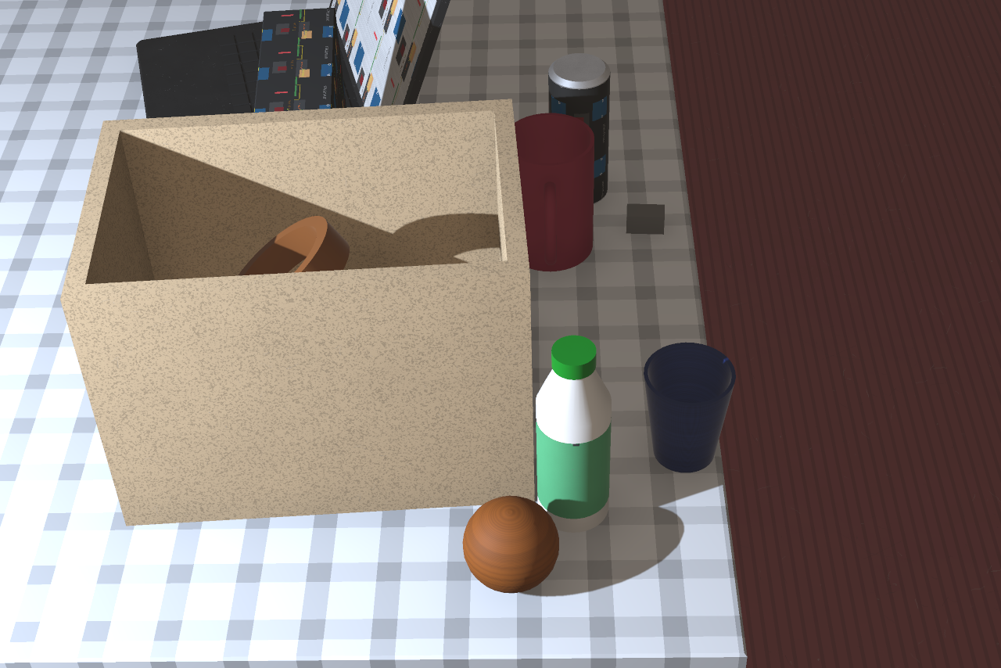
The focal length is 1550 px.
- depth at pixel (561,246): 1.32 metres.
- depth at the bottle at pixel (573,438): 1.05 metres.
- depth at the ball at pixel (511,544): 1.03 metres.
